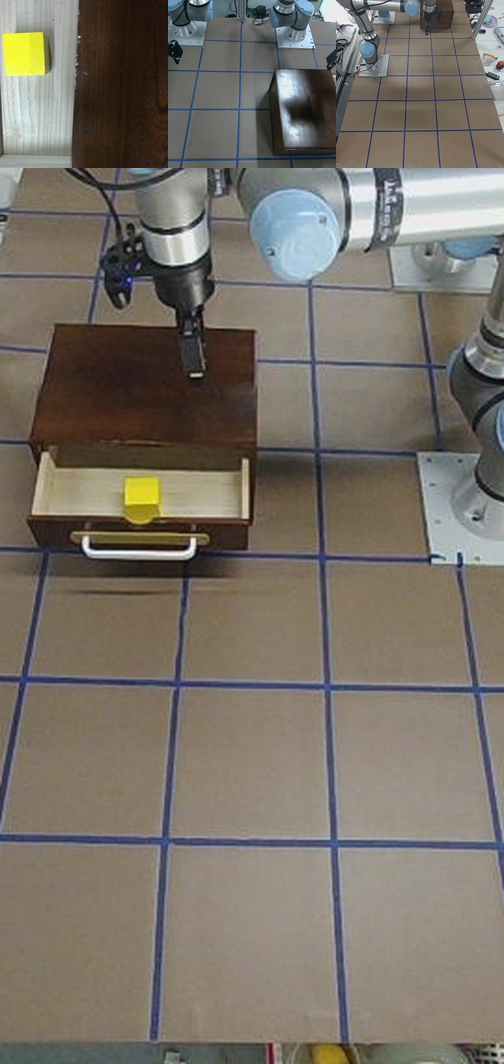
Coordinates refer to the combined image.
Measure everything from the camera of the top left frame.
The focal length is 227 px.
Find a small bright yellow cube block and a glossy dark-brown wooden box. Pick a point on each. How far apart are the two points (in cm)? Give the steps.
Small bright yellow cube block: pixel (25, 53), depth ≈ 27.3 cm
Glossy dark-brown wooden box: pixel (149, 94), depth ≈ 24.9 cm
Offset in the image plane ≈ 14.9 cm
Depth offset = 27.3 - 24.9 = 2.4 cm
Total distance = sqrt(offset in the image plane^2 + depth offset^2) = sqrt(14.9^2 + 2.4^2) = 15.1 cm
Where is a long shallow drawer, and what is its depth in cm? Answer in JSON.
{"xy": [37, 123], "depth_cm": 34.5}
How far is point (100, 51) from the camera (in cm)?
23.6
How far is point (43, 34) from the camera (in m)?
0.270
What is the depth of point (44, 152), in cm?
35.5
